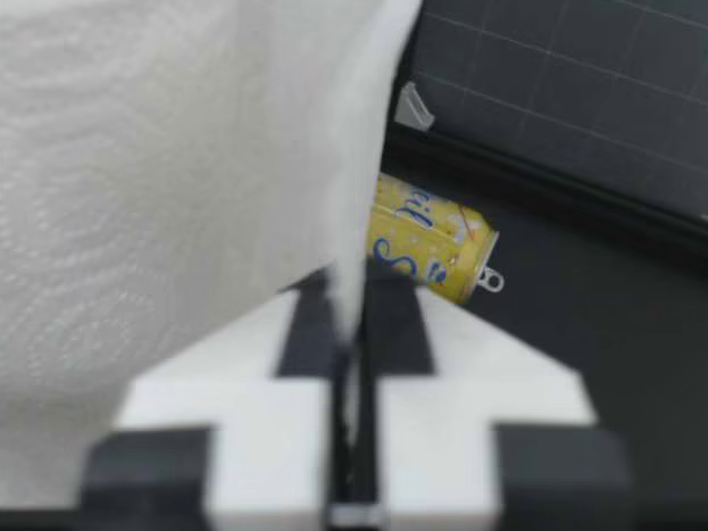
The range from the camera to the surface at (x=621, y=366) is 0.448 m.
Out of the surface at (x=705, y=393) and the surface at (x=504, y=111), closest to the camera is the surface at (x=705, y=393).
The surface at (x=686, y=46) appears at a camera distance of 0.519 m.
